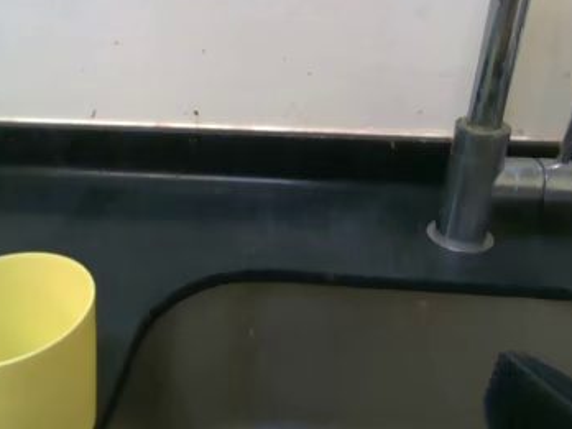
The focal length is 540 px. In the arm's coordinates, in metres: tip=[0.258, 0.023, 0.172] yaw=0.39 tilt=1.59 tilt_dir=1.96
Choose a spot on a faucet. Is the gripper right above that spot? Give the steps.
Faucet: pixel (492, 92)
Spot straight below the gripper: below the image
Error right in the image: about 0.170 m
Error up in the image: about 0.278 m
Image right, in the arm's axes = (cos(yaw), sin(yaw)) = (cos(0.39), sin(0.39)) = (0.925, 0.380)
Image up, in the arm's axes = (-sin(yaw), cos(yaw)) = (-0.380, 0.925)
Move = error right * image right + error up * image up = 0.170 * (0.925, 0.380) + 0.278 * (-0.380, 0.925) = (0.052, 0.322) m
Target = tip + move = (0.258, 0.023) + (0.052, 0.322) = (0.310, 0.345) m
Distance to move = sqrt(0.052^2 + 0.322^2) = 0.326 m
Lined up (within 0.02 m)? 0.326 >= 0.02, so no
